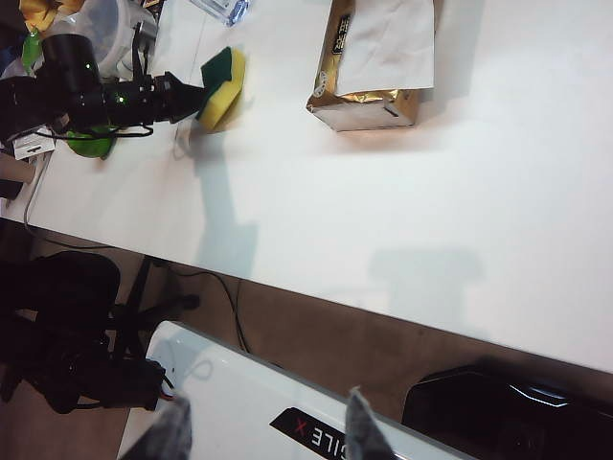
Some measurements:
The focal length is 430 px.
If the sponge at 224,71 were shoved sideways into the tissue pack at 375,109, which side of the sponge at 224,71 would take the hit, right or left, as the camera sees it?

right

From which side of the photo should a sideways-moving cover start so that the tissue pack at 375,109 stays visible longer than the sponge at 224,71, right or left?

left

In a camera frame with z pointing forward, is the z-offset from the sponge at 224,71 to the tissue pack at 375,109 positive or negative?

negative

